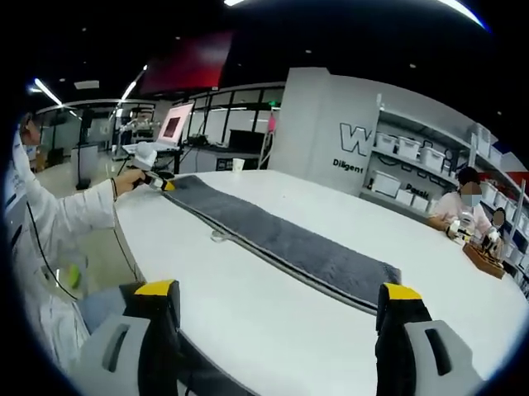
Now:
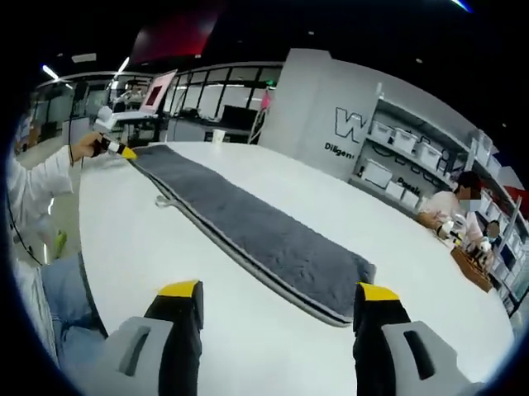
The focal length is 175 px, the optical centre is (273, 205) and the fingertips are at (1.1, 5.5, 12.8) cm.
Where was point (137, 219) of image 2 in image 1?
[200, 255]
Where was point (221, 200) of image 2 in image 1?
[270, 231]
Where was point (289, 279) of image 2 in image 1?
[343, 287]
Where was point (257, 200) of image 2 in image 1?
[299, 227]
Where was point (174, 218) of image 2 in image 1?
[234, 251]
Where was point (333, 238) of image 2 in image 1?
[363, 253]
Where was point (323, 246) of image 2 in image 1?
[359, 259]
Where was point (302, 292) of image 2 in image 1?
[354, 296]
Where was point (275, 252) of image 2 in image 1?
[326, 270]
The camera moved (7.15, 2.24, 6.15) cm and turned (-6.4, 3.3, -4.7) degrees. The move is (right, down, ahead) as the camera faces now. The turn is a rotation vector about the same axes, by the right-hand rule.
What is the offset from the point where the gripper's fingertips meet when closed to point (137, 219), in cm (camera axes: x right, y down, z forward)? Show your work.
Match in image 1: (200, 255)
Lens distortion: too large to triangulate
Depth by eye ≈ 22.2 cm
Right of the camera ≈ -22.3 cm
Down from the camera ≈ 2.4 cm
From the fingertips = (right, down, depth) - fingertips = (-22.3, 2.4, 22.2) - (1.1, 5.5, 12.8) = (-23.4, -3.1, 9.4) cm
Between the fingers? no
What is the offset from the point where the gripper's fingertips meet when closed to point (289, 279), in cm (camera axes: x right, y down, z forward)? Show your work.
Match in image 1: (343, 287)
Lens distortion: too large to triangulate
Depth by eye ≈ 21.7 cm
Right of the camera ≈ 2.0 cm
Down from the camera ≈ 9.8 cm
From the fingertips = (right, down, depth) - fingertips = (2.0, 9.8, 21.7) - (1.1, 5.5, 12.8) = (0.9, 4.3, 8.9) cm
Between the fingers? no
